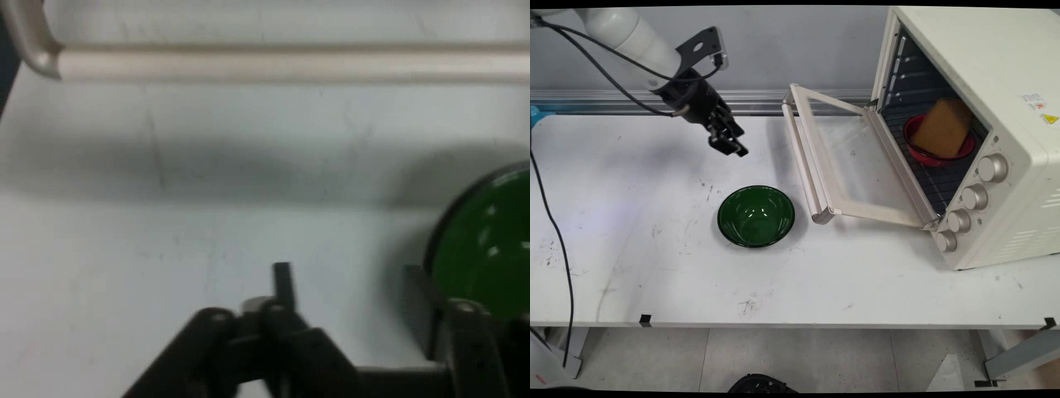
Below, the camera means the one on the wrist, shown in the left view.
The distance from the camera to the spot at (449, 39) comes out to 353 mm.
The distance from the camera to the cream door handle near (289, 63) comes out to 247 mm.
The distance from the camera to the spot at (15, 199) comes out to 353 mm.
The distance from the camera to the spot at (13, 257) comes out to 345 mm.
